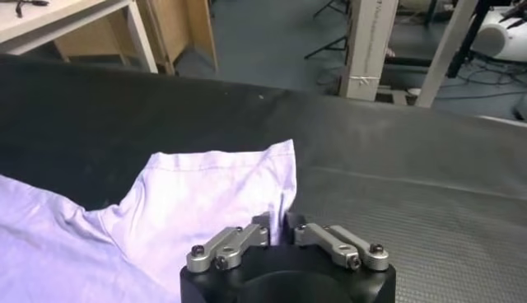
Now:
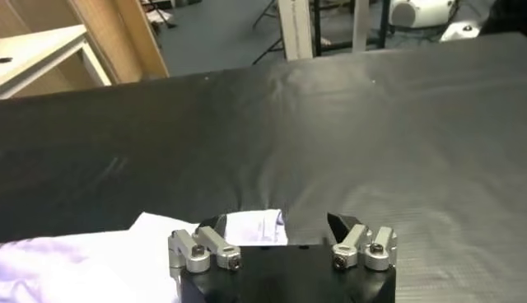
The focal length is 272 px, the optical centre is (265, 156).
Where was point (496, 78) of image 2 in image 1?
out of view
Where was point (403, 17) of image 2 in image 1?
[488, 44]
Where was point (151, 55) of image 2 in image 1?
[201, 25]
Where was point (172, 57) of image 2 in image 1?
[223, 30]
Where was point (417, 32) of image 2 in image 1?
[500, 65]
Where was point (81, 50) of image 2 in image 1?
[126, 8]
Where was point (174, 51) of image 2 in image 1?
[226, 24]
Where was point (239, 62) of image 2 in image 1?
[290, 52]
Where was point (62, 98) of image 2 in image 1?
[76, 73]
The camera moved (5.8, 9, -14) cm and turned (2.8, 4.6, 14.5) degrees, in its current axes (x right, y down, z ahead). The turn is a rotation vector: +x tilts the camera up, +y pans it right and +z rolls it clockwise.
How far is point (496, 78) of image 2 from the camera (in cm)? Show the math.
Same point in image 1: out of view, so can't triangulate
Depth by eye ≈ 35.1 cm
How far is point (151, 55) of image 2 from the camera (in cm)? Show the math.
Same point in image 1: (201, 25)
Lens distortion: small
Corrected for the turn = (201, 25) rotated by (-2.8, -4.6, -14.5) degrees = (150, 60)
Parallax in y = 60 - 55 = 5 px, too small to triangulate
Depth by eye ≈ 204.9 cm
